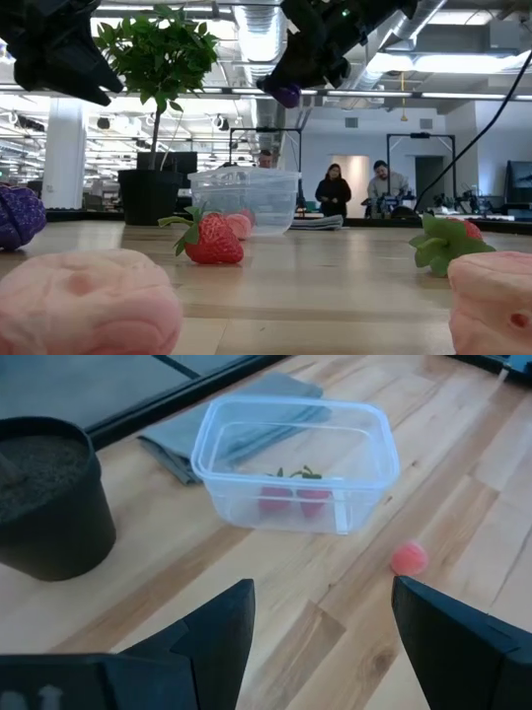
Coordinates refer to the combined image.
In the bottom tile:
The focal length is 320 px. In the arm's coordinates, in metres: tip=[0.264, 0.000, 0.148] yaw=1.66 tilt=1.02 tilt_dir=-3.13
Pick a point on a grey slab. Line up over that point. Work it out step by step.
Grey slab: at (239, 426)
Where the gripper would land: (283, 695)
Offset right in the image ≈ -0.056 m
Offset up in the image ≈ 0.251 m
Image right, in the arm's axes = (cos(yaw), sin(yaw)) = (cos(1.66), sin(1.66)) = (-0.089, 0.996)
Image up, in the arm's axes = (-sin(yaw), cos(yaw)) = (-0.996, -0.089)
Move = offset right × image right + offset up × image up = -0.056 × (-0.089, 0.996) + 0.251 × (-0.996, -0.089) = (-0.245, -0.078) m
New position = tip + move = (0.264, 0.000) + (-0.245, -0.078) = (0.019, -0.078) m
Length of the move = √((-0.245)² + (-0.078)²) = 0.257 m
Lined up before the move (within 0.02 m)? 0.257 ≥ 0.02, so no
